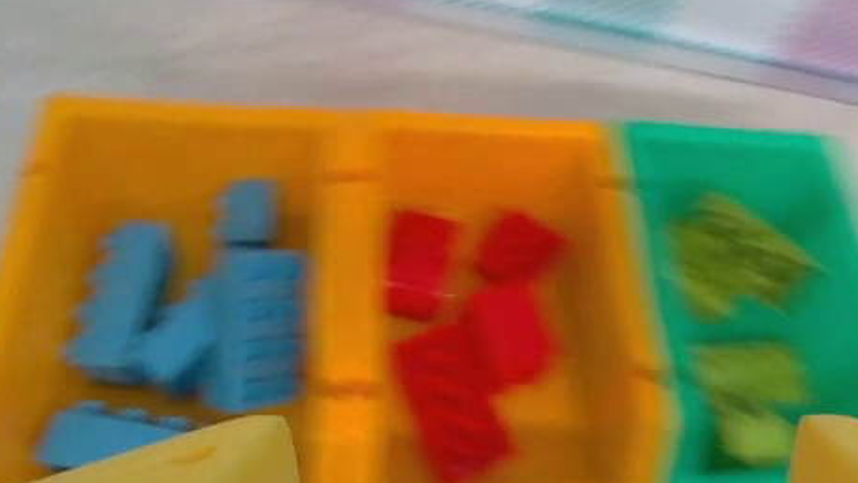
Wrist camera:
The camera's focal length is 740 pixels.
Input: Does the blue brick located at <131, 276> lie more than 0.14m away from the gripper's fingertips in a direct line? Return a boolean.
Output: true
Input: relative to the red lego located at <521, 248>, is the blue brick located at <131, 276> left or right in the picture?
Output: left
